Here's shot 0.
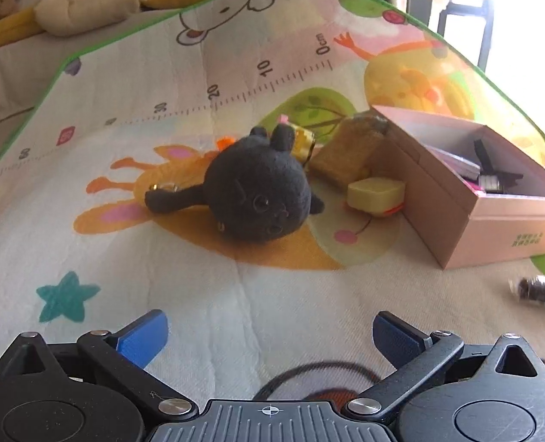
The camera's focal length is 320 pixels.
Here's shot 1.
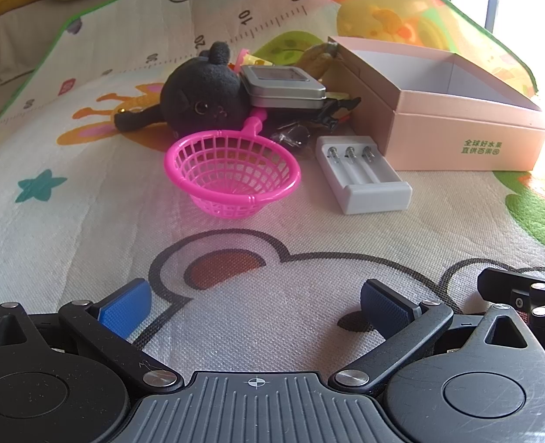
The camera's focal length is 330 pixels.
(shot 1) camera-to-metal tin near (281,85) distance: 22.8 cm
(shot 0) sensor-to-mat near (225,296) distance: 19.5 cm
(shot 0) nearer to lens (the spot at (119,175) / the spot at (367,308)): The spot at (367,308)
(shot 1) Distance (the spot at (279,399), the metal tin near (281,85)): 21.9 cm
